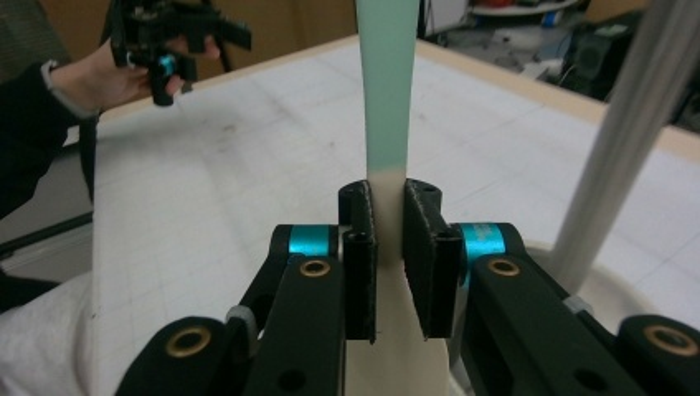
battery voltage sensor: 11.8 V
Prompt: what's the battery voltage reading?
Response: the battery is reading 11.8 V.

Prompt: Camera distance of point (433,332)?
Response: ~0.078 metres

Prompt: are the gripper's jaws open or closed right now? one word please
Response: closed

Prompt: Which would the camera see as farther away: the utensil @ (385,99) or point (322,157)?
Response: point (322,157)

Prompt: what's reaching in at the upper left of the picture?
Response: a person's hand and arm

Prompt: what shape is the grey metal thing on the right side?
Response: it's a long, straight, round pole.

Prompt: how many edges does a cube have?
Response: 12 edges

